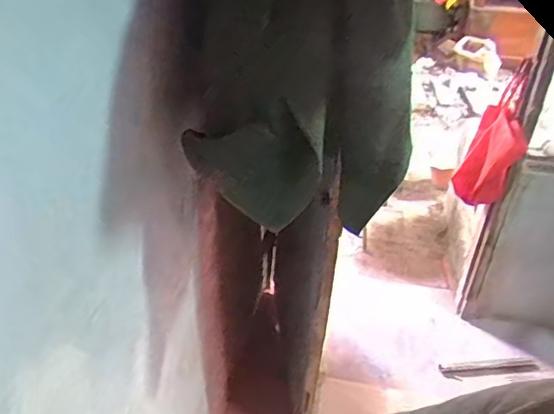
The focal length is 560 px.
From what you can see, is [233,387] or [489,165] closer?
[233,387]

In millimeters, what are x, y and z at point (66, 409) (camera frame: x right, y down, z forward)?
(-284, 274, 754)

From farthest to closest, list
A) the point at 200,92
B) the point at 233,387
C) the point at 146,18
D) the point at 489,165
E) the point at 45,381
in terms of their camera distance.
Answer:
the point at 489,165 > the point at 233,387 > the point at 200,92 > the point at 146,18 > the point at 45,381

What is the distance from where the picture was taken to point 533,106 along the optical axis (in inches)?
66.63

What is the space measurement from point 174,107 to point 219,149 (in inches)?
6.48

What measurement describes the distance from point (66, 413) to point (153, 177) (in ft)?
1.964

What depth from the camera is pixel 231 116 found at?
1.127 meters

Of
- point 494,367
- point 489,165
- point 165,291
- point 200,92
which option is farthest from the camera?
point 494,367

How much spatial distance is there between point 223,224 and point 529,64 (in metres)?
0.959

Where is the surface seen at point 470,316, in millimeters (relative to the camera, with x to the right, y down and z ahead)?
(746, 424, 2152)

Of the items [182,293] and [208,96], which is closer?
[208,96]

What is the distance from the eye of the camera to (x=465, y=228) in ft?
7.667

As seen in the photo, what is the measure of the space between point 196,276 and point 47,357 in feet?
2.414

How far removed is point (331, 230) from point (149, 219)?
423mm

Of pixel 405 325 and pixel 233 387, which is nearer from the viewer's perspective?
pixel 233 387

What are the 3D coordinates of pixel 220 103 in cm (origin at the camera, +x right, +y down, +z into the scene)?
(-10.9, -20.1, 107.9)

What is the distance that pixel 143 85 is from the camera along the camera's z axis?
1036 millimetres

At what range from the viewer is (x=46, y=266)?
2.281 feet

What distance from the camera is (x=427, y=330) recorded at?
2148 millimetres

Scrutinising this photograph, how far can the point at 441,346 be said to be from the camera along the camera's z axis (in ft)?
6.796

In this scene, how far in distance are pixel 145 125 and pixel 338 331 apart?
49.80 inches

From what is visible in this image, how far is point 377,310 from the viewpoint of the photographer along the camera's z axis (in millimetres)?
2219

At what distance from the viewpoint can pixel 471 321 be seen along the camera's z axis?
215.6cm
